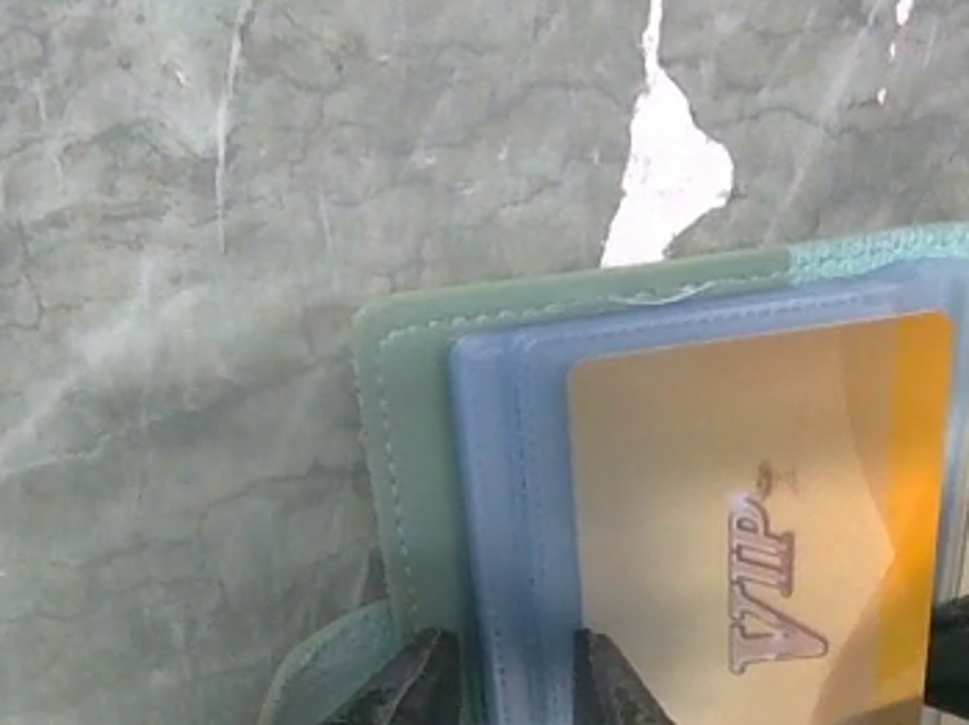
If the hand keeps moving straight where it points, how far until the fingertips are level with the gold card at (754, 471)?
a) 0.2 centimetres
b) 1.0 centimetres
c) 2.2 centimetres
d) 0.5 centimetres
c
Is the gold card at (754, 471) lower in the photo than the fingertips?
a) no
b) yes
a
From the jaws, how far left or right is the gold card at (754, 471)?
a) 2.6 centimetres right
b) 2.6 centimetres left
a
